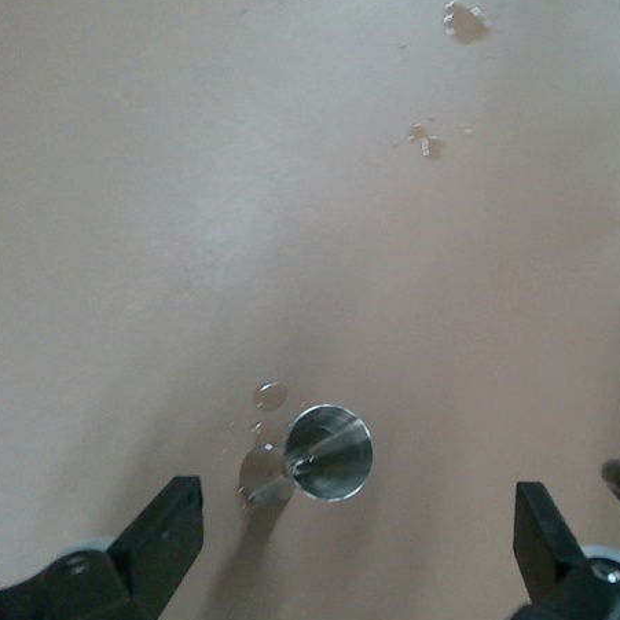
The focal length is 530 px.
Can you confirm the metal jigger at pixel (315, 465) lies to the right of the end effector? (Y/N)
N.
Along the line the hand is pointing, how far ahead of the fingertips does the metal jigger at pixel (315, 465) lie? (Unit: mm) Leave out the unit.
117
